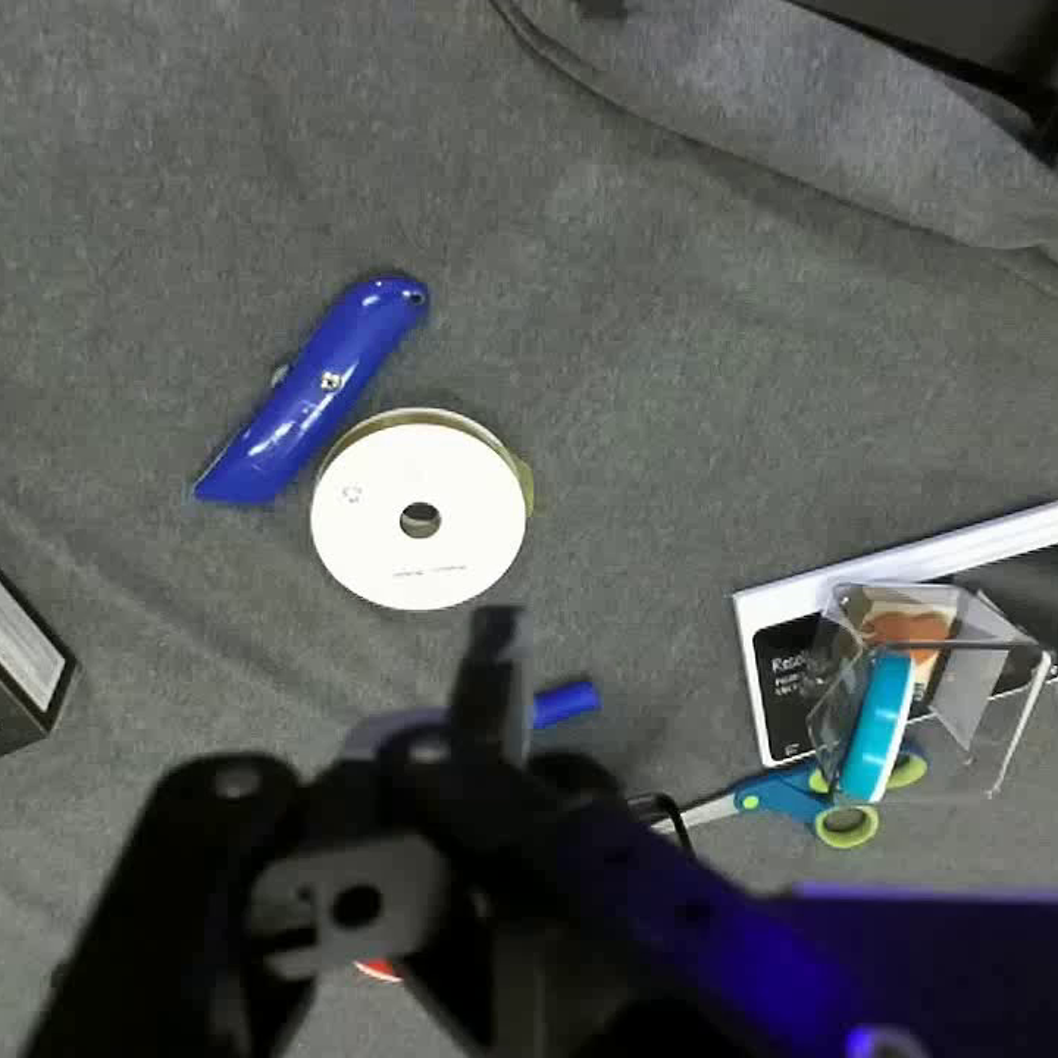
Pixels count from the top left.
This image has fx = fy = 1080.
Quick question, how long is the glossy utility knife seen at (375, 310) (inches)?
I'd say 5.3in.
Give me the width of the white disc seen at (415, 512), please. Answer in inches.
Around 4.0in across.
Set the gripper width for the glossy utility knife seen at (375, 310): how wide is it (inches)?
It's about 1.3in across.
